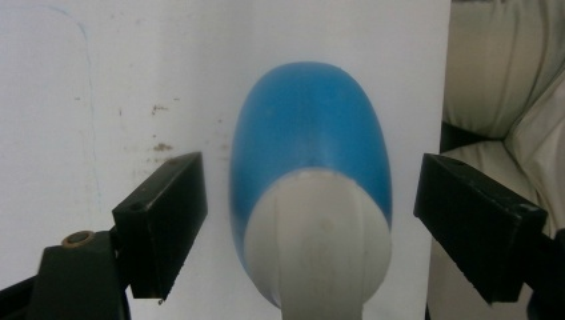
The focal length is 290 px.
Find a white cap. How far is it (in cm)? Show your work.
Pixel: (316, 243)
Opposite edges: (244, 244), (389, 244)
Size in pixels = 389 - 244 = 145 px
Real size: about 3.1 cm
Distance from the camera = focal length * real size / size in pixels = 290 * 3.1 / 145 = 6.2 cm
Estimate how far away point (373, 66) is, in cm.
23.8
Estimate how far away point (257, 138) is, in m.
0.083
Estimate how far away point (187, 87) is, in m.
0.245
